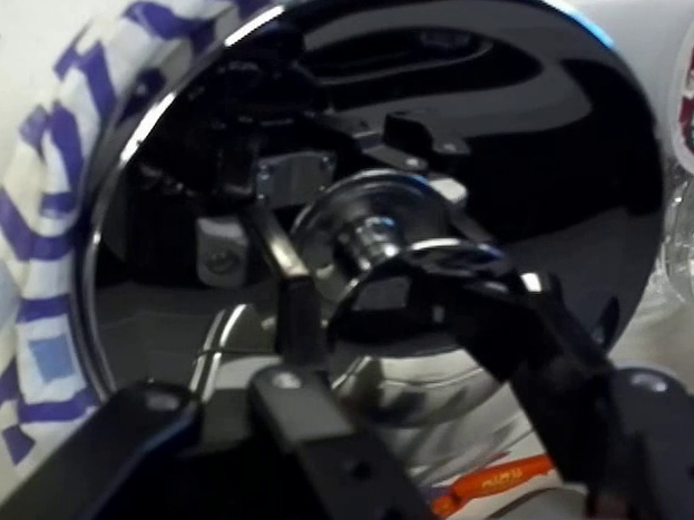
Q: Guess how far the point at x=397, y=408 is from the lens.
A: about 0.175m
Q: Guess how far the bowl at x=172, y=211 is from the lens.
A: about 0.145m
Q: Guess how far the lid at x=495, y=155 is from the lens.
A: about 0.166m
Q: Guess how far the point at x=565, y=336 is from the lens.
A: about 0.149m
Q: Guess how far the point at x=587, y=306 is from the lens.
A: about 0.189m
Q: Guess how far the point at x=611, y=342 is from the lens.
A: about 0.194m
